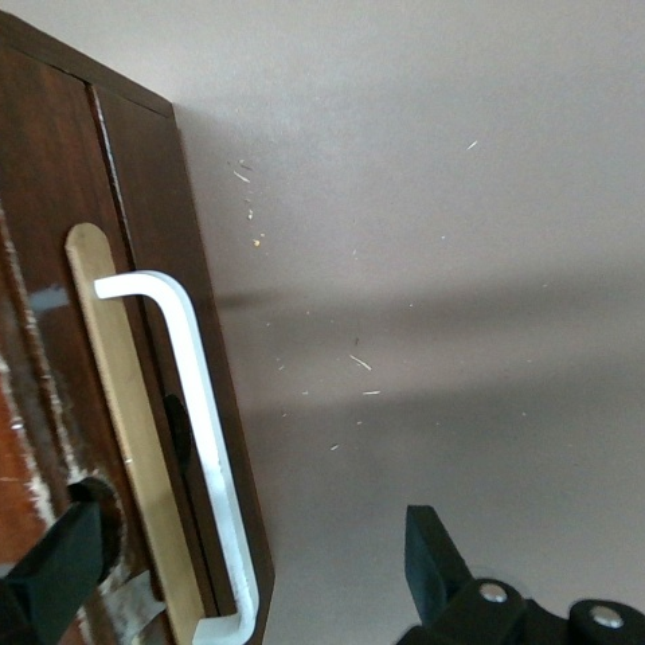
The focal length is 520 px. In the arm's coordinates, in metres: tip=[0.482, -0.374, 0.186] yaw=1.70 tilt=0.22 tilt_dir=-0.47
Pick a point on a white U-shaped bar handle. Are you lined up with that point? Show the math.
White U-shaped bar handle: at (196, 386)
Where the gripper would land: (306, 345)
Error right in the picture ≈ -0.026 m
Error up in the picture ≈ 0.033 m, after correcting for the viewing angle (in raw pixels, the point is below the landing spot)
Picture right, in the arm's axes = (cos(yaw), sin(yaw)) = (cos(1.70), sin(1.70)) = (-0.129, 0.992)
Picture up, in the arm's axes = (-sin(yaw), cos(yaw)) = (-0.992, -0.129)
Move = error right × picture right + error up × picture up = -0.026 × (-0.129, 0.992) + 0.033 × (-0.992, -0.129) = (-0.029, -0.030) m
Goal = tip + move = (0.482, -0.374) + (-0.029, -0.030) = (0.453, -0.404) m
Distance to move = √((-0.029)² + (-0.030)²) = 0.042 m
Lined up (within 0.02 m)? 0.042 ≥ 0.02, so no
